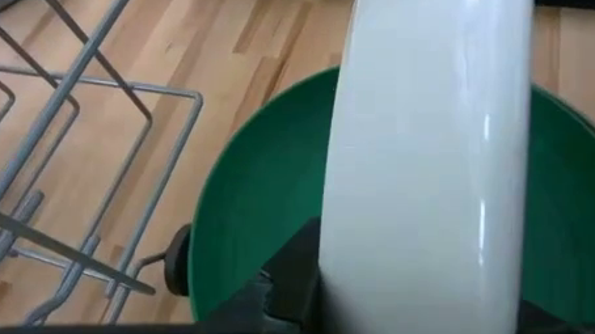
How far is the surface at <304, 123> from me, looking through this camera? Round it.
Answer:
29 cm
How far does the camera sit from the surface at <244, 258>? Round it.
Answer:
26 cm
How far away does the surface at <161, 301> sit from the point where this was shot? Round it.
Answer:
27 cm
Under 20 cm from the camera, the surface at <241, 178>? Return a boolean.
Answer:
False
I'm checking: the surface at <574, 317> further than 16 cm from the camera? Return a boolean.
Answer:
True
